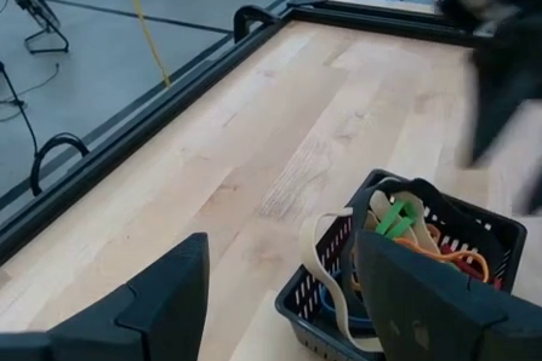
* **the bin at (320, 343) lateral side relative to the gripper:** Right
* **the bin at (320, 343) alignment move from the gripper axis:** Right 4 centimeters / down 12 centimeters
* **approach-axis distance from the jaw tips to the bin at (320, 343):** 9 centimeters
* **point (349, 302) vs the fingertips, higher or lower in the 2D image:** Lower
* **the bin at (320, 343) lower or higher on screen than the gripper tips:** Lower
